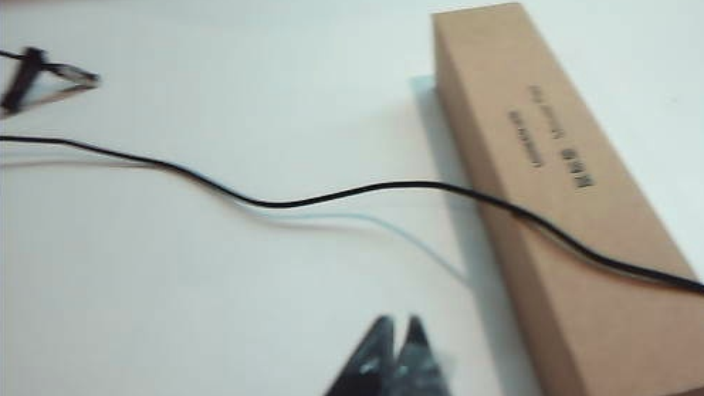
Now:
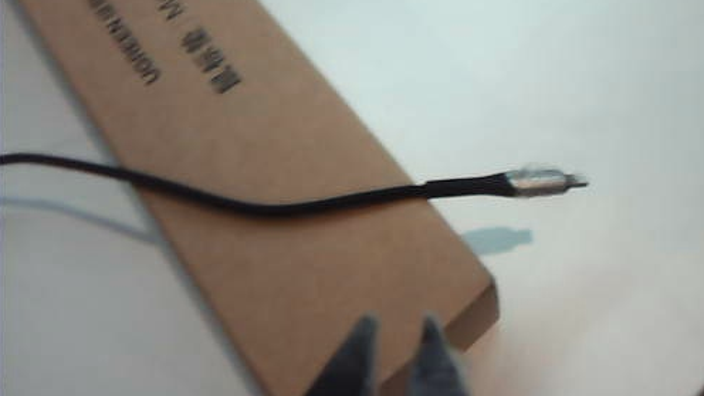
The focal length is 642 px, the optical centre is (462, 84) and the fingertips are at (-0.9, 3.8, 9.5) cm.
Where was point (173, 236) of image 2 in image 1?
[533, 252]
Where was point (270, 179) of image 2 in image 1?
[604, 243]
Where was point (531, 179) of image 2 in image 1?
out of view
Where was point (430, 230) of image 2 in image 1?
out of view
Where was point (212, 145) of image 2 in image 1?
[569, 212]
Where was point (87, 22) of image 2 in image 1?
[506, 124]
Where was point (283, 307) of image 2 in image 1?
[597, 321]
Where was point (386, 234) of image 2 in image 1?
[679, 308]
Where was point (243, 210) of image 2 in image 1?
[584, 254]
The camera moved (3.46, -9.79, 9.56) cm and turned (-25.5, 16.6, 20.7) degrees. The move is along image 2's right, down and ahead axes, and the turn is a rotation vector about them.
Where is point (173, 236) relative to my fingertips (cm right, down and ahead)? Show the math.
Same point in image 1: (533, 252)
Lens distortion: small
With the camera's turn undone = (533, 252) rotated by (25.5, -16.6, -20.7) degrees = (349, -36)
Shift in y = -36 - 236 = -272 px
Pixels from centre = -36 - 84 = -120 px
Depth = (focal length · move down - pixels from centre · move ahead) / shift = (642 · (-9.79) - (-120) · 9.56) / (-272) = (-6285.18 - (-1147.2)) / (-272) = -5137.98 / (-272) = 18.9 cm
Right of the camera = (x - centre x) · depth / focal length = (173 - 462) · 18.9 / 642 = -8.5 cm
Down from the camera = (y - centre y) · depth / focal length = (236 - 84) · 18.9 / 642 = 4.5 cm
Offset = (right, down, depth) - fingertips = (-8.5, 4.5, 18.9) - (-0.9, 3.8, 9.5) = (-7.6, 0.7, 9.4) cm
Is that point where the fingertips would close? no
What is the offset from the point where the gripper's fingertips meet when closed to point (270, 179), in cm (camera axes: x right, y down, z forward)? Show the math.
Same point in image 1: (604, 243)
Lens distortion: small
With the camera's turn undone = (604, 243) rotated by (25.5, -16.6, -20.7) degrees = (411, -70)
Shift in y = -70 - 179 = -249 px
Pixels from centre = -70 - 84 = -154 px
Depth = (focal length · move down - pixels from centre · move ahead) / shift = (642 · (-9.79) - (-154) · 9.56) / (-249) = (-6285.18 - (-1472.24)) / (-249) = -4812.94 / (-249) = 19.3 cm
Right of the camera = (x - centre x) · depth / focal length = (270 - 462) · 19.3 / 642 = -5.8 cm
Down from the camera = (y - centre y) · depth / focal length = (179 - 84) · 19.3 / 642 = 2.9 cm
Offset = (right, down, depth) - fingertips = (-5.8, 2.9, 19.3) - (-0.9, 3.8, 9.5) = (-4.9, -0.9, 9.8) cm
Is that point where the fingertips would close? no
